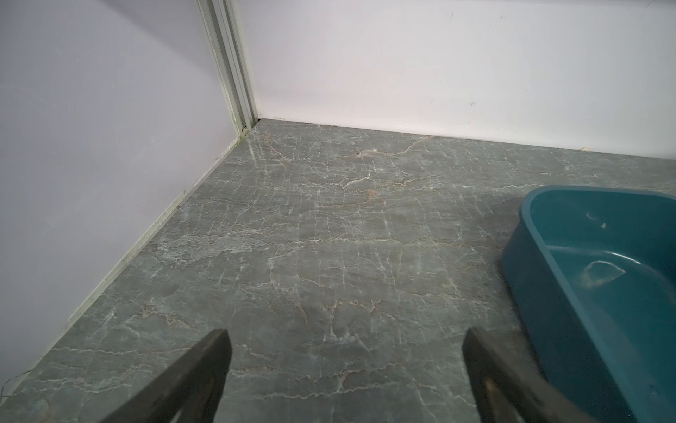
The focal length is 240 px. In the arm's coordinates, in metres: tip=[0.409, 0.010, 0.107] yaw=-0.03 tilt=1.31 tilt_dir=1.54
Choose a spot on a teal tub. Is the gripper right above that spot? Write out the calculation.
Teal tub: pixel (590, 253)
Where the gripper would land: (340, 404)
Error right in the image: about 0.236 m
Error up in the image: about 0.101 m
Image right, in the arm's axes = (cos(yaw), sin(yaw)) = (cos(-0.03), sin(-0.03)) = (1.000, -0.030)
Image up, in the arm's axes = (-sin(yaw), cos(yaw)) = (0.030, 1.000)
Move = error right * image right + error up * image up = 0.236 * (1.000, -0.030) + 0.101 * (0.030, 1.000) = (0.239, 0.094) m
Goal = tip + move = (0.409, 0.010) + (0.239, 0.094) = (0.648, 0.104) m
Length of the move = sqrt(0.239^2 + 0.094^2) = 0.257 m
Lined up (within 0.02 m)? 0.257 >= 0.02, so no
